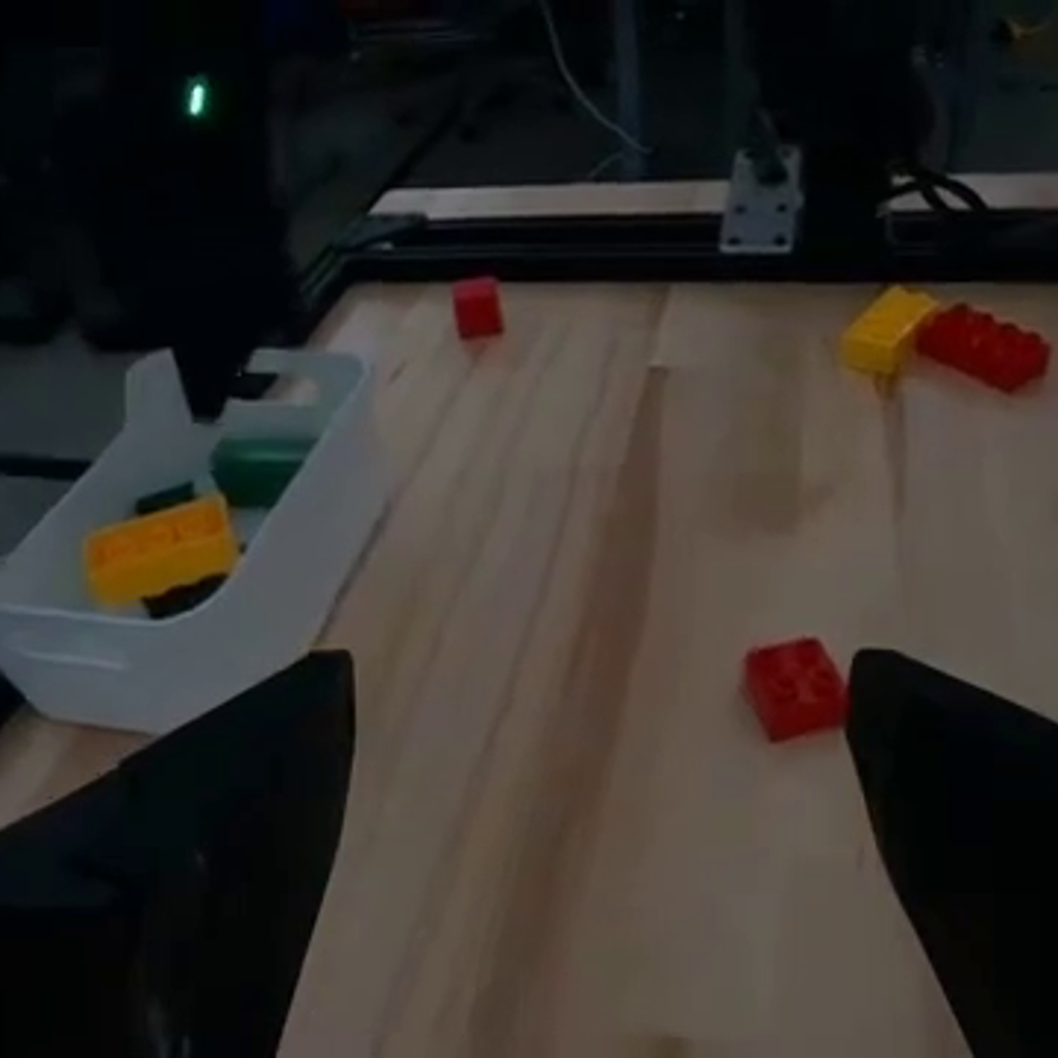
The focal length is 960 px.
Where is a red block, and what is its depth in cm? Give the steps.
Pixel: (794, 689)
Opposite edges: (784, 644), (807, 732)
Apparent span = √((807 - 784)² + (732 - 644)²) = 91 px
Real span ≈ 3.5 cm
Depth = focal length · real span / apparent span = 960 · 3.5 / 91 = 36.9 cm
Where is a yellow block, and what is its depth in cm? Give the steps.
Pixel: (166, 548)
Opposite edges: (85, 574), (229, 531)
Apparent span = √((229 - 85)² + (574 - 531)²) = 150 px
Real span ≈ 6.3 cm
Depth = focal length · real span / apparent span = 960 · 6.3 / 150 = 40.3 cm
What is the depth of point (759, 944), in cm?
31.3
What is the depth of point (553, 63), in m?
3.677
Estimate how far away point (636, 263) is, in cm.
68.7
